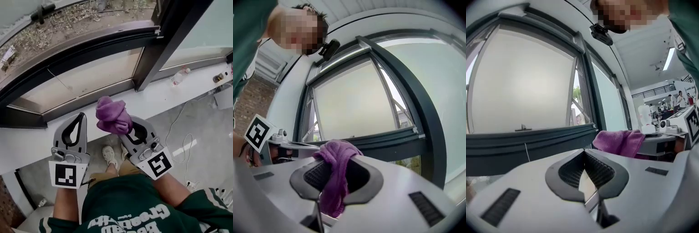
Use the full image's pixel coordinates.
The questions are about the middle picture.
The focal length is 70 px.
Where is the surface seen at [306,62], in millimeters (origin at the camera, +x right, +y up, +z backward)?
(-699, 932, -849)

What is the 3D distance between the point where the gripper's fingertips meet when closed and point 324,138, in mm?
663

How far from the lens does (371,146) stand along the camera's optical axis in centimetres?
28.4

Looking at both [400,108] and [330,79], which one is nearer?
[400,108]

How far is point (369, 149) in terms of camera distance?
295mm

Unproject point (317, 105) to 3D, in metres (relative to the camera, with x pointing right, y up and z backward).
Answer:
(-0.396, 0.136, -0.791)

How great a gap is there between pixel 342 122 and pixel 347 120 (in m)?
0.05

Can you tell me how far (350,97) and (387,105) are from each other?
0.33 m

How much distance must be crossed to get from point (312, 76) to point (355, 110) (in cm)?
89.8

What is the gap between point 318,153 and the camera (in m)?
0.08

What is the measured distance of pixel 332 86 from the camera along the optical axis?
2.496ft

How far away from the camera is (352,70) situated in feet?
2.19

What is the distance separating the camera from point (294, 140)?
1.564ft

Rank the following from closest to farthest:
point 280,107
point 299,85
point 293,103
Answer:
point 280,107 < point 293,103 < point 299,85

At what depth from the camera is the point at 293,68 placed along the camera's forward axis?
60.6 centimetres

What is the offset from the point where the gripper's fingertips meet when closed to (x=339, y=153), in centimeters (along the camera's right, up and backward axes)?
(1.0, 0.5, 1.7)

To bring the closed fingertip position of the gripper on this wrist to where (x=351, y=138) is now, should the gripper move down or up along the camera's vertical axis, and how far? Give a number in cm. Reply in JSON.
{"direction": "down", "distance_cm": 5.5}

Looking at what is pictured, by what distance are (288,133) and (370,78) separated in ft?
3.02

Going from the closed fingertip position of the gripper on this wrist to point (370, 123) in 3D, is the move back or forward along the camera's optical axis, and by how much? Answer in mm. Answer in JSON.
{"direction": "forward", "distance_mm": 462}

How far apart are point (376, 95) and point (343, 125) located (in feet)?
1.30

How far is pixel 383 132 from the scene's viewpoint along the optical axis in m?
0.29

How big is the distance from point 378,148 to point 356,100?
0.46 m

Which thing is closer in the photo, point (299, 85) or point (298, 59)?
point (299, 85)

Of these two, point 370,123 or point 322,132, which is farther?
point 322,132

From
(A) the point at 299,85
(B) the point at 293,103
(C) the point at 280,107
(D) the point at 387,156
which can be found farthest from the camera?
(A) the point at 299,85

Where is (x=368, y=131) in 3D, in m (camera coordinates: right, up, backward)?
(0.153, -0.121, -0.561)

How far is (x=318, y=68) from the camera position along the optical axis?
1.08m
